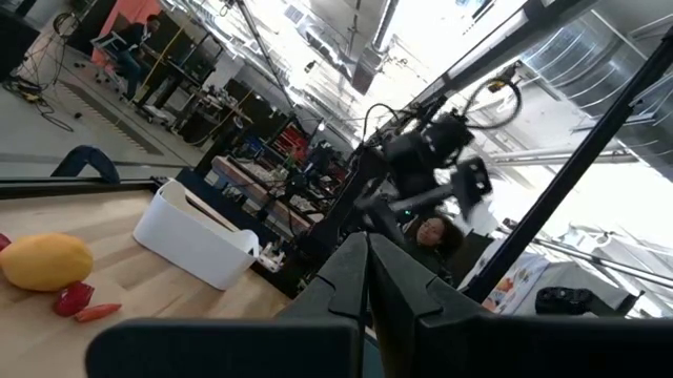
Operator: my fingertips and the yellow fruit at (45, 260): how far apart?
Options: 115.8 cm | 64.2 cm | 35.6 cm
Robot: 35.6 cm
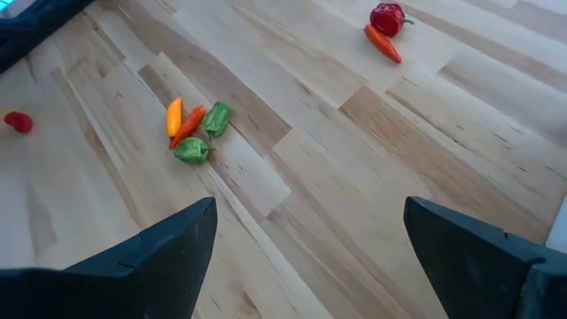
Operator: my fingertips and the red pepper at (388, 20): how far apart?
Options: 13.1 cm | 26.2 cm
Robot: 26.2 cm
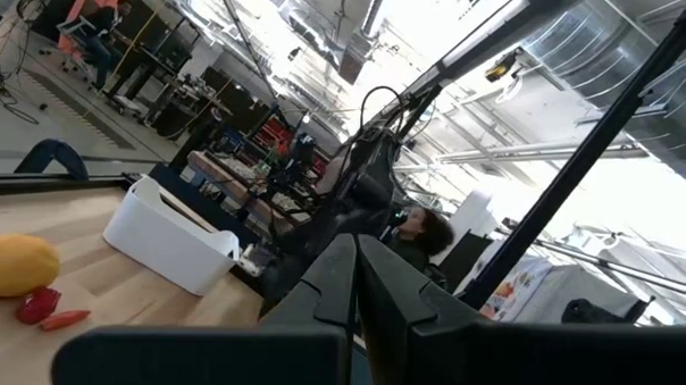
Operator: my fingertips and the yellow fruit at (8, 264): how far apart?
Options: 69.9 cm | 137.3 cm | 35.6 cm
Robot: 35.6 cm
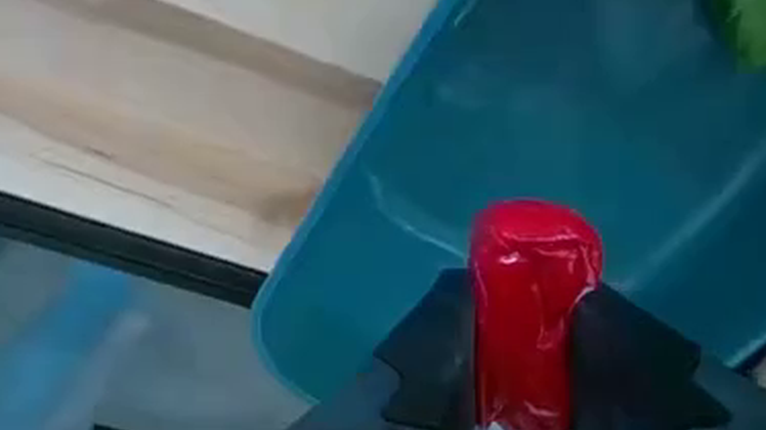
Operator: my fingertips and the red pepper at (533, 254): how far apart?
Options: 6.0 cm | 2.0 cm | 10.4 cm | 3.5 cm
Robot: 2.0 cm
